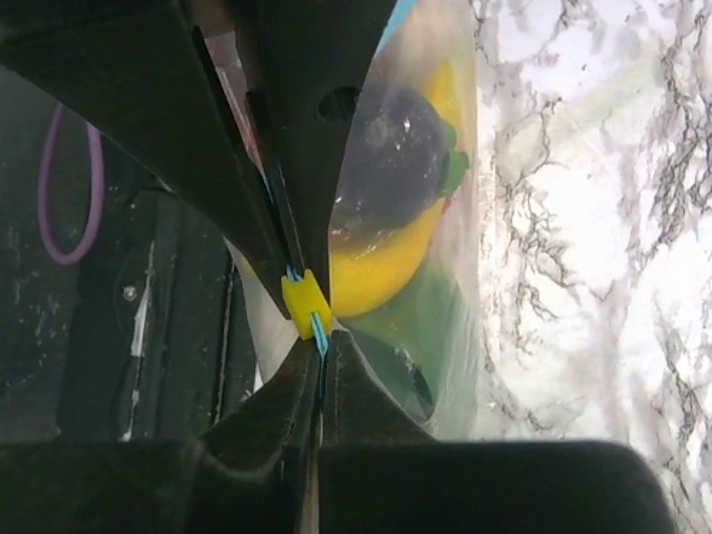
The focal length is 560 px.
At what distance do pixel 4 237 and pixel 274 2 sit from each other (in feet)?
1.60

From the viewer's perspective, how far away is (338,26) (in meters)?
0.08

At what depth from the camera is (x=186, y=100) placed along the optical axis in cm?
8.2

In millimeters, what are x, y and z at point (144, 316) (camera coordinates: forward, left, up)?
(436, 165, -38)

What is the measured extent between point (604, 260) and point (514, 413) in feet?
0.42

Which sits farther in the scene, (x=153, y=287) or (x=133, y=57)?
(x=153, y=287)

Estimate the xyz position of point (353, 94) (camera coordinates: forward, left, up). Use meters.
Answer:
(0.099, 0.001, 0.031)

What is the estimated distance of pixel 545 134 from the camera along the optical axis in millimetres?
430

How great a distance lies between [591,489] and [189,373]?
424 millimetres

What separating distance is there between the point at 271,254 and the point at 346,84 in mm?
49

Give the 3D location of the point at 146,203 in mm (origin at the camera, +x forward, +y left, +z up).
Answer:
(453, 171, 52)

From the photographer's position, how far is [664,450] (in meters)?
0.38

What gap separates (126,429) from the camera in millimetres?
421

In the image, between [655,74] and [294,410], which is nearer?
[294,410]

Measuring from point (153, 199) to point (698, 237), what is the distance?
41.6cm

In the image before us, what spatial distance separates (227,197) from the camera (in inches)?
4.37

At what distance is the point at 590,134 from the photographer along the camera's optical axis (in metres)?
0.43

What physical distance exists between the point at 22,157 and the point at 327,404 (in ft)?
1.60

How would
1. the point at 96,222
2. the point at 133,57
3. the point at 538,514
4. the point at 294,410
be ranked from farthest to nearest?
the point at 96,222 → the point at 294,410 → the point at 133,57 → the point at 538,514

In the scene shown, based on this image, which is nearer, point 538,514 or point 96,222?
point 538,514

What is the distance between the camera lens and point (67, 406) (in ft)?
1.41

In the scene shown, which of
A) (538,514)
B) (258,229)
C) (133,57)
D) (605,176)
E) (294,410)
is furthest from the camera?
(605,176)

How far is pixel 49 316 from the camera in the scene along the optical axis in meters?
0.45
